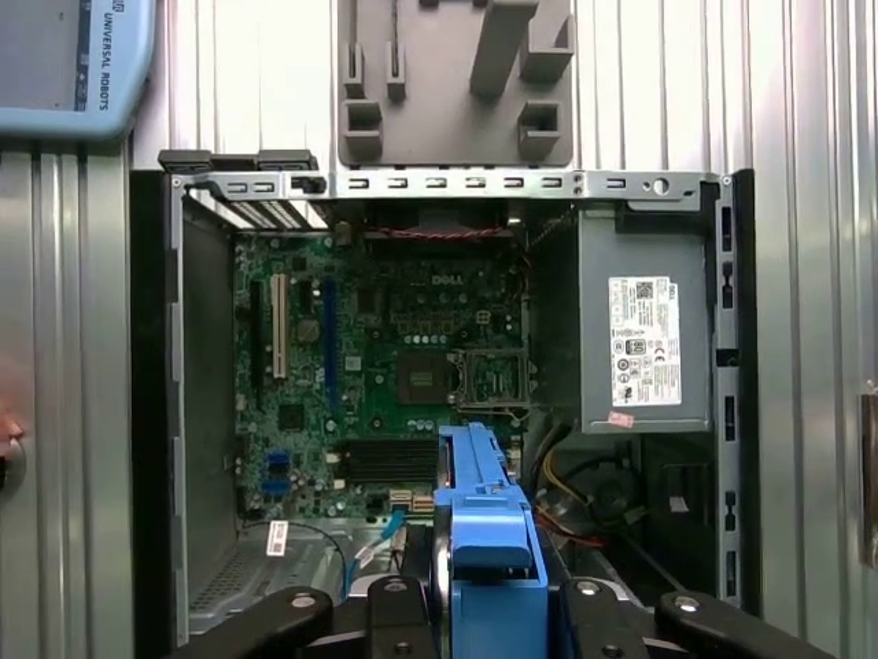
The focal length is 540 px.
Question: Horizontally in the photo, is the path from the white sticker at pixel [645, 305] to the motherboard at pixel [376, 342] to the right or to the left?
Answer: left

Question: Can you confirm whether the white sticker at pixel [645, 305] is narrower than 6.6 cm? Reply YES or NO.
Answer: YES

